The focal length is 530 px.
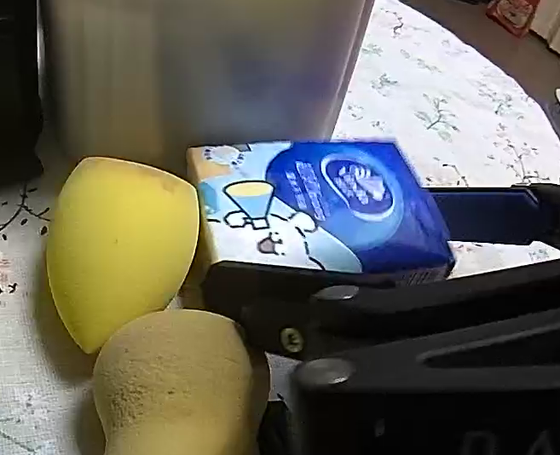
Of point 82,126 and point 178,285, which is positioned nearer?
point 178,285

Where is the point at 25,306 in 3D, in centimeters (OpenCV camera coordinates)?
(-6.8, 2.1, 12.9)

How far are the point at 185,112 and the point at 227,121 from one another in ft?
0.05

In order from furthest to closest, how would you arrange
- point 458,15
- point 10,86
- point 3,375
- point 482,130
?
point 458,15
point 482,130
point 10,86
point 3,375

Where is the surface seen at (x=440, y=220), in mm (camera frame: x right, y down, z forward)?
(52, -3, 163)

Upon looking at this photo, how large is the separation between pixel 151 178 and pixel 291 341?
54 millimetres

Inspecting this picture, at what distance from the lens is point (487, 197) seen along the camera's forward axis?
6.40 inches

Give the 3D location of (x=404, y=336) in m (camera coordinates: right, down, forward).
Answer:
(0.020, 0.017, 0.081)

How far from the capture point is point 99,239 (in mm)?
115

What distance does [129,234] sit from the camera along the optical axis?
0.12 m

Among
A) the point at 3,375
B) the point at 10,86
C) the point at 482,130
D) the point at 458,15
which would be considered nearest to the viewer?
the point at 3,375

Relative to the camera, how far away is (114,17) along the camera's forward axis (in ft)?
0.41

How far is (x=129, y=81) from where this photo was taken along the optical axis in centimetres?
13.9

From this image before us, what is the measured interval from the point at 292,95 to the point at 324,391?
0.394ft

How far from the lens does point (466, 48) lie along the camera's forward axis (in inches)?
15.95

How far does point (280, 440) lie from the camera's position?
95 mm

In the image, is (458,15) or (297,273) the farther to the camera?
(458,15)

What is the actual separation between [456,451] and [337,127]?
0.643 feet

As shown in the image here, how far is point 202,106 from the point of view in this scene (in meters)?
0.15

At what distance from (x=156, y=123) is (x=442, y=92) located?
22.7 centimetres

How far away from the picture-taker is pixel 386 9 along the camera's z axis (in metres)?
0.40

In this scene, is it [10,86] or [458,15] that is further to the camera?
[458,15]

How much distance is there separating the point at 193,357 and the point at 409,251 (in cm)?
7.8
